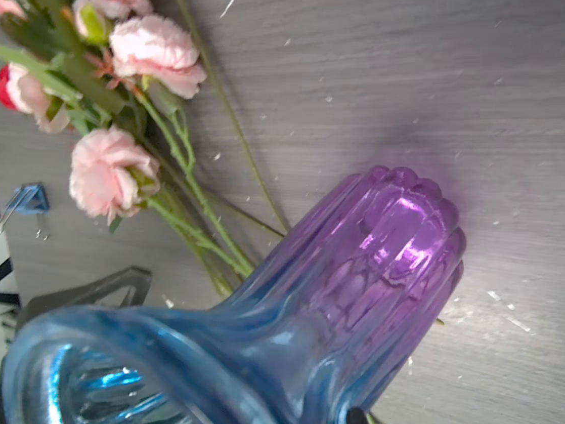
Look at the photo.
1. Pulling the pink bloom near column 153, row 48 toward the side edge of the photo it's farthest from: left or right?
right
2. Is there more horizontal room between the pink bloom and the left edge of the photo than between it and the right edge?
no
